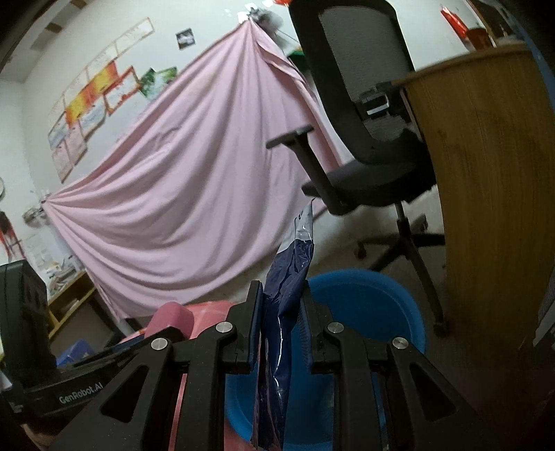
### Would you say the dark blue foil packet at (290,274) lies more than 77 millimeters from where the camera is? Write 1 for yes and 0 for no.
1

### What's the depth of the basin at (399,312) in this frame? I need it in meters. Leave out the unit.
0.199

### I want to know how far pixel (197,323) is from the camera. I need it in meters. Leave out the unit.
0.326

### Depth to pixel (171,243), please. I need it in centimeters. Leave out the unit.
105.3

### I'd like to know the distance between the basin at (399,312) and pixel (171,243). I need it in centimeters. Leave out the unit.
110.3

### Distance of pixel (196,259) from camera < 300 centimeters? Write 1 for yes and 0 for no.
1

